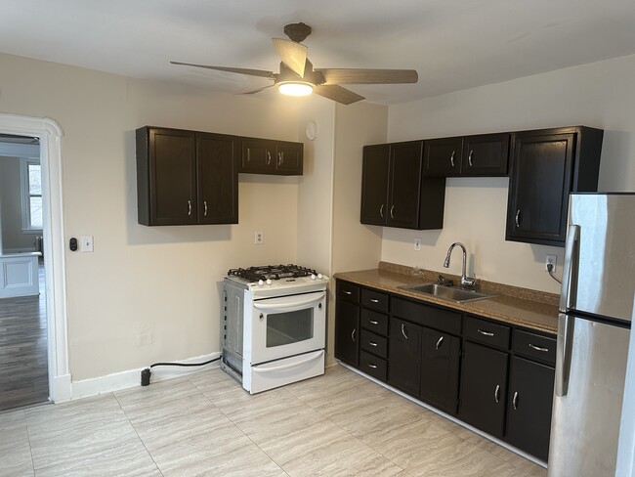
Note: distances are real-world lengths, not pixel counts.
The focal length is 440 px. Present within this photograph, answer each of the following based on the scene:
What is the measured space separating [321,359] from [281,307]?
729 millimetres

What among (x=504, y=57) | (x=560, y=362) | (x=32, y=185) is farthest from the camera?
(x=32, y=185)

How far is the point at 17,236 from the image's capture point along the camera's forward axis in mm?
8211

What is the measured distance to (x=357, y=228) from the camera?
428cm

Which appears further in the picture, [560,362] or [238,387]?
[238,387]

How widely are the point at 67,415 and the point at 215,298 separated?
4.77 ft

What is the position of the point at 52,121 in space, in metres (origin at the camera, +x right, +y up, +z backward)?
(-1.94, 0.85, -3.20)

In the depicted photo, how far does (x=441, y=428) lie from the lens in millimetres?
3166

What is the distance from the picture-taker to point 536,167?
2.89 m

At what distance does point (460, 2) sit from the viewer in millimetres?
2039

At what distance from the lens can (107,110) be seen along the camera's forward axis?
3.42 m

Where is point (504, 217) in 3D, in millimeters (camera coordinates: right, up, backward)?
(1465, 165, -3428)

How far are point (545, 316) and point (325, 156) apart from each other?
228 centimetres

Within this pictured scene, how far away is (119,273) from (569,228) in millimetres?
3215

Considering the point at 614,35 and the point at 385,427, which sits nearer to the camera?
the point at 614,35

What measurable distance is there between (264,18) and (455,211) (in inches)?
91.0

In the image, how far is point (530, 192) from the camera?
9.59 feet

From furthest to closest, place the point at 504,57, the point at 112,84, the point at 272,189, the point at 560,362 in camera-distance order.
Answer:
1. the point at 272,189
2. the point at 112,84
3. the point at 504,57
4. the point at 560,362

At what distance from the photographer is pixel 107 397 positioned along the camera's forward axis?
3506mm

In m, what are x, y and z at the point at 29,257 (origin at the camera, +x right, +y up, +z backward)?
(-4.52, -0.30, -6.88)

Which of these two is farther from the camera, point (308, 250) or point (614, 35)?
point (308, 250)

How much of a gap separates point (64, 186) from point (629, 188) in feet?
12.7

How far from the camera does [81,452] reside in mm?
2775
